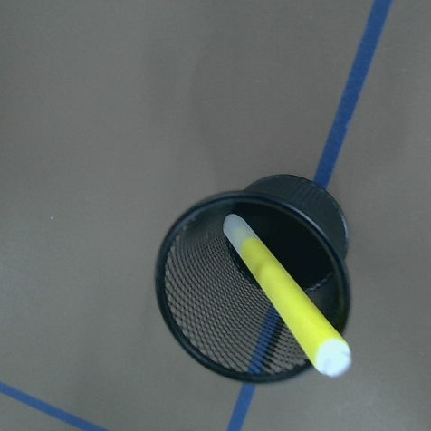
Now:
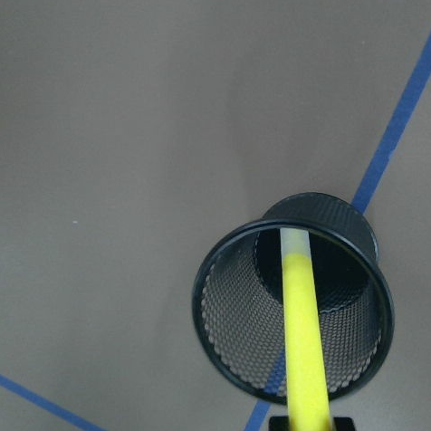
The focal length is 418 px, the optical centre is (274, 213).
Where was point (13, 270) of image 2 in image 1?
out of view
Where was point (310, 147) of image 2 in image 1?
[267, 124]
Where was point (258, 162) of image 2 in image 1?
[217, 144]
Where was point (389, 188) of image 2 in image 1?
[350, 159]
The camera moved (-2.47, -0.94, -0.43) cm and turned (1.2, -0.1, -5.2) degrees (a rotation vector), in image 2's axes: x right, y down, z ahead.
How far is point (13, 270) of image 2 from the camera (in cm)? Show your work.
In image 1: out of view, so can't triangulate
Estimated depth: about 37.4 cm
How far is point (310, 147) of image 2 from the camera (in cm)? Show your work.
In image 1: (267, 124)
Lens distortion: small
Corrected for the turn = (267, 124) rotated by (-1.2, 0.1, 5.2) degrees = (275, 133)
Disparity in x = 275 - 310 = -35 px
Pixels from centre = 275 - 274 = 1 px
Depth = (focal length * move right - pixels from centre * move ahead) / disparity = (418 * (-2.47) - 1 * (-0.43)) / (-35) = (-1032.46 - (-0.43)) / (-35) = -1032.03 / (-35) = 29.5 cm
